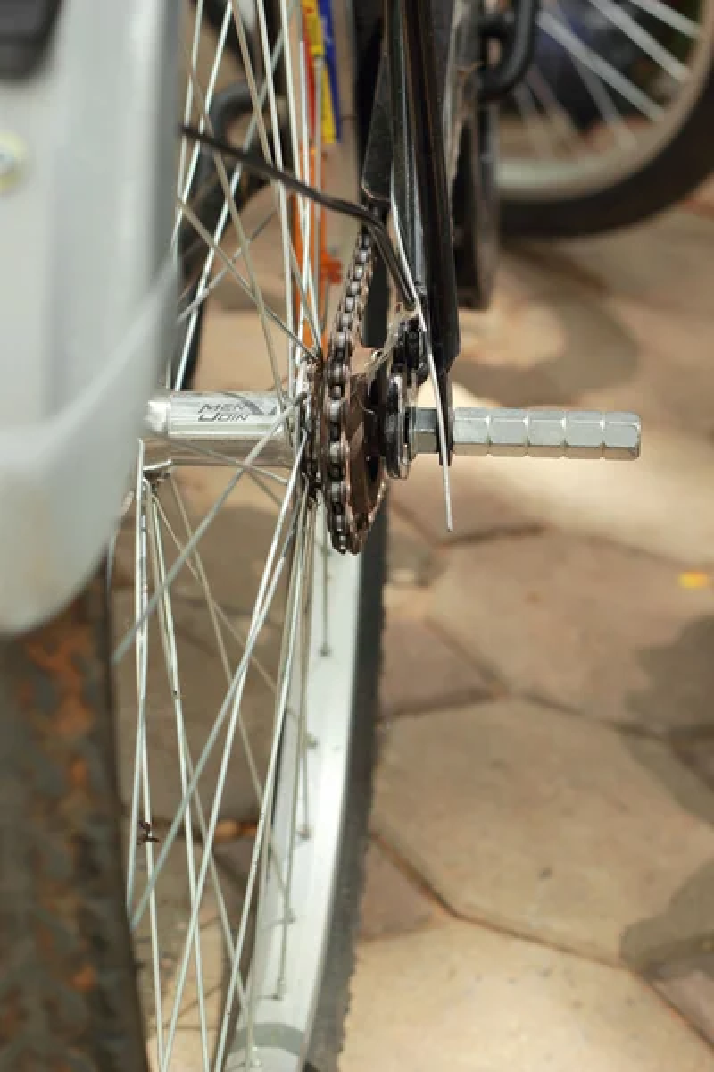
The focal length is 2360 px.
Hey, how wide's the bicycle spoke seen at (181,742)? 0.2 centimeters
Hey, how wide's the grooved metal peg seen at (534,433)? 1.9 centimeters
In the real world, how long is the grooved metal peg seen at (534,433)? 9.4 centimeters
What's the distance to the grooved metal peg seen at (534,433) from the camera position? 97.8 centimeters
